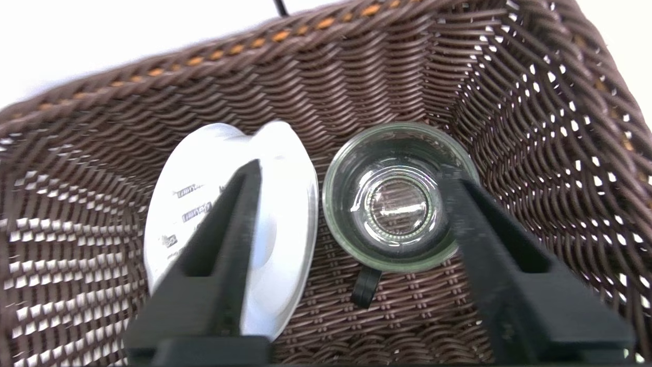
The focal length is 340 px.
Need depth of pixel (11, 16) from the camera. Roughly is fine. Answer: About 13 centimeters.
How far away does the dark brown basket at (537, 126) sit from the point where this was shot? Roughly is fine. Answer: About 16 centimeters.
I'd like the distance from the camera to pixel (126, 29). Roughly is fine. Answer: About 15 centimeters.
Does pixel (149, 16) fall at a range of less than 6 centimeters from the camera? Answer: No.
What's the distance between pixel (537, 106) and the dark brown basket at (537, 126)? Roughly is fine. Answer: About 1 centimeter.
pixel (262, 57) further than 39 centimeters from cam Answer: No.
